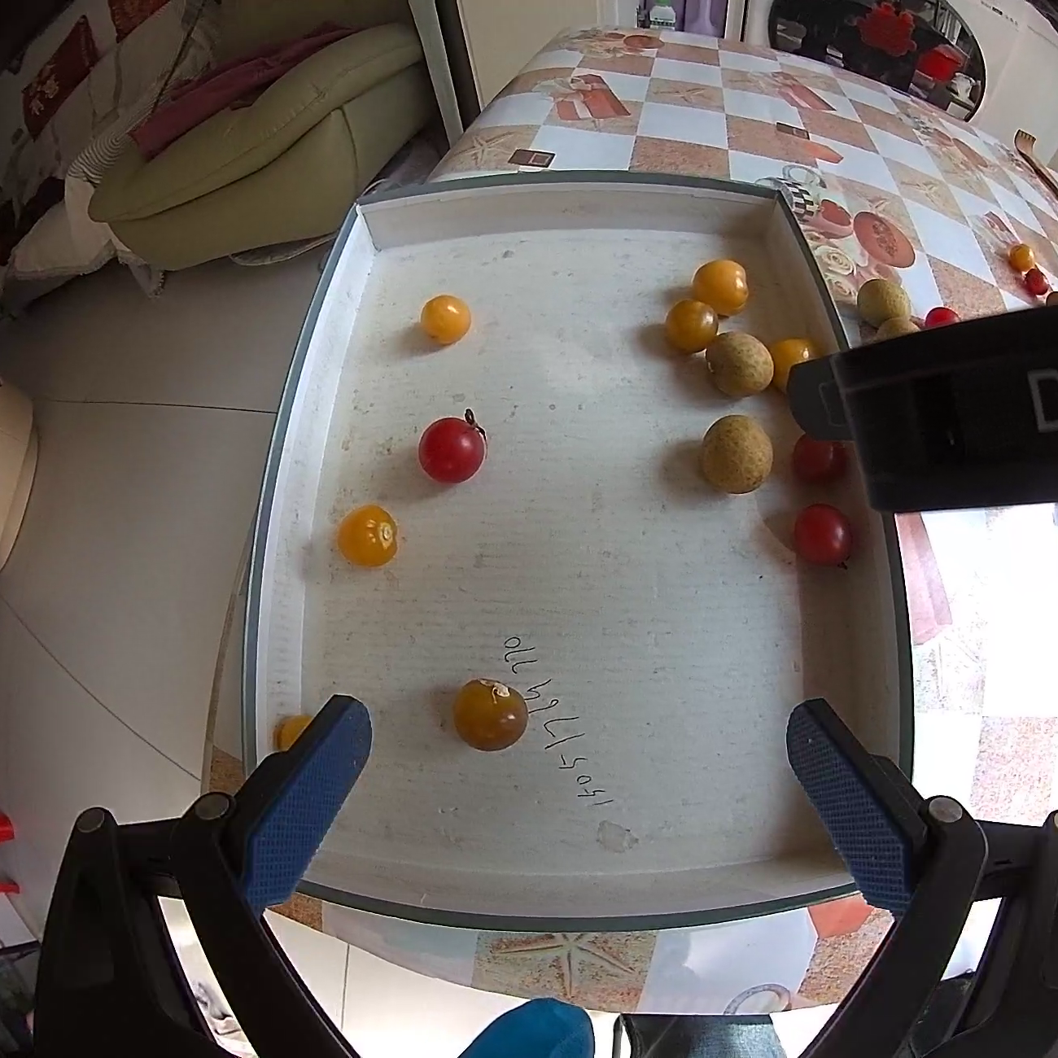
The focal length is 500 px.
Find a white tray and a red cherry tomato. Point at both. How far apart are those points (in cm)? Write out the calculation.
White tray: at (587, 570), depth ~ 16.8 cm
Red cherry tomato: at (451, 449), depth ~ 16.0 cm
Difference across the image ~ 6.0 cm
Depth difference = 16.8 - 16.0 = 0.8 cm
Distance = sqrt(difference across the image**2 + depth difference**2) = sqrt(6.0**2 + 0.8**2) = 6.1 cm
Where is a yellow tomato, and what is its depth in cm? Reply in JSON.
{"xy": [365, 534], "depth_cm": 15.7}
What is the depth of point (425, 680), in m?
0.16
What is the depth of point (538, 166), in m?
0.23
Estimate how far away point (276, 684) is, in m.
0.15
